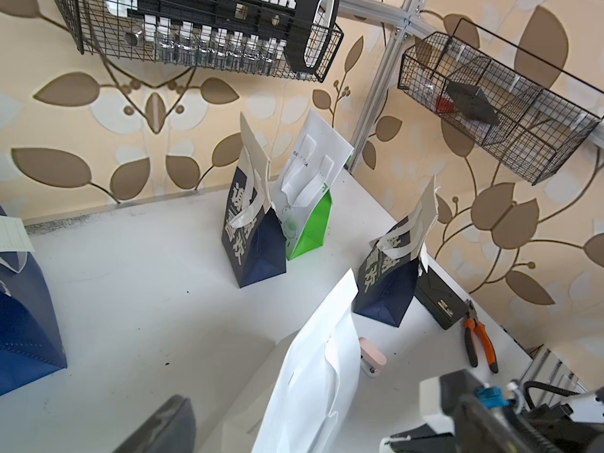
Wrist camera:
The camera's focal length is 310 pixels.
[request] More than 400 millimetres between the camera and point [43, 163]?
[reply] Yes.
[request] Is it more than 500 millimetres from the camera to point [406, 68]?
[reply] Yes.
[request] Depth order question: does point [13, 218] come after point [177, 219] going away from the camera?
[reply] No.
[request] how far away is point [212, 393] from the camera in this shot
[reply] Approx. 458 millimetres.
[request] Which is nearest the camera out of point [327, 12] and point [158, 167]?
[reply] Point [327, 12].
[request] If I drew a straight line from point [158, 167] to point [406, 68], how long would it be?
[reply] Approx. 568 millimetres.
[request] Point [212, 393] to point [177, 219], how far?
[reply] Approx. 348 millimetres.
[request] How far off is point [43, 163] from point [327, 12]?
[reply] Approx. 526 millimetres.
